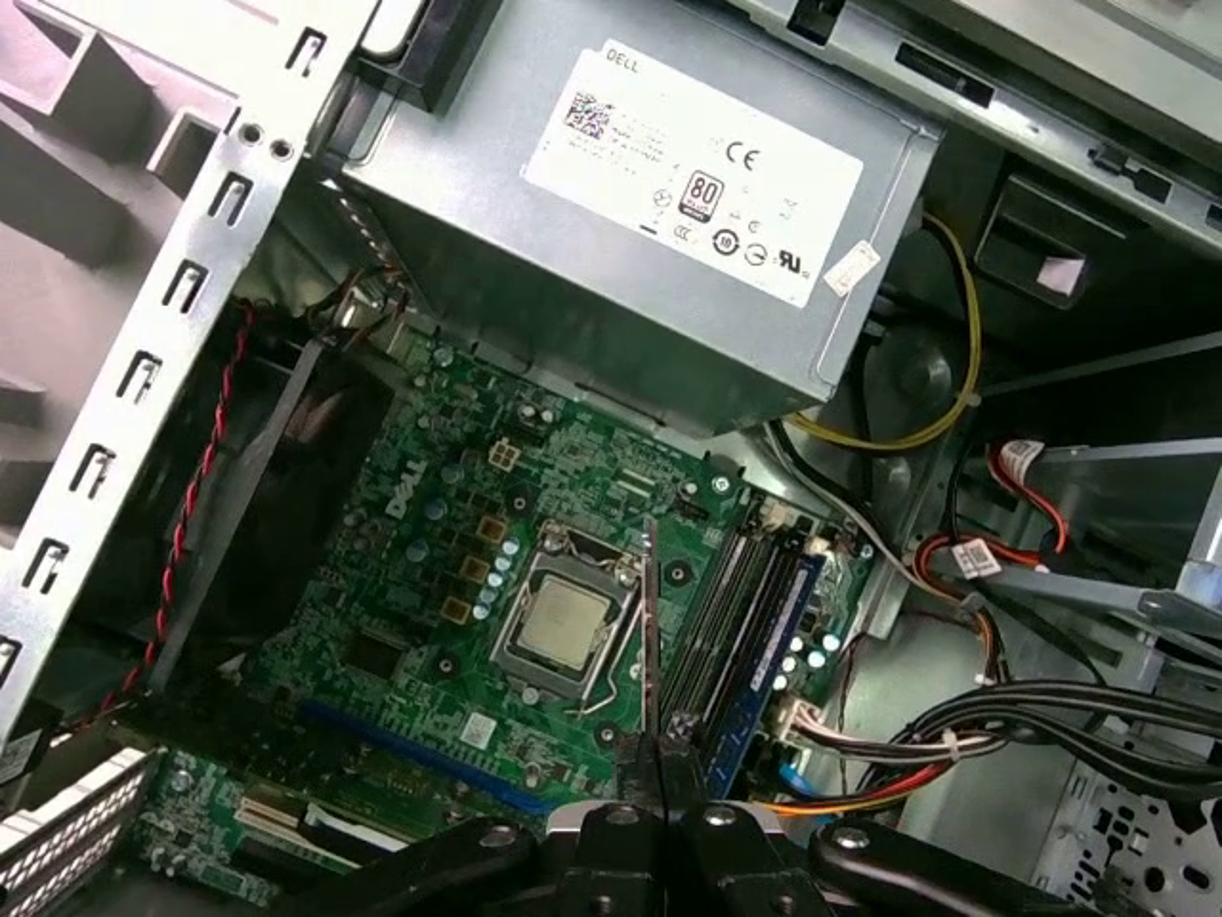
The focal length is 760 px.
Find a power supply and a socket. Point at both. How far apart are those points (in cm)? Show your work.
Power supply: at (631, 213), depth ≈ 18.8 cm
Socket: at (558, 633), depth ≈ 31.9 cm
Difference in the image plane ≈ 13.6 cm
Depth difference = 31.9 - 18.8 = 13.1 cm
Distance = √(difference in the image plane² + depth difference²) = √(13.6² + 13.1²) = 18.9 cm
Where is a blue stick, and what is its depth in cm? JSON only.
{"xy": [778, 652], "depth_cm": 30.6}
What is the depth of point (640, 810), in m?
0.121
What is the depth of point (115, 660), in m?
0.177
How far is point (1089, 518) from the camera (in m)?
0.328
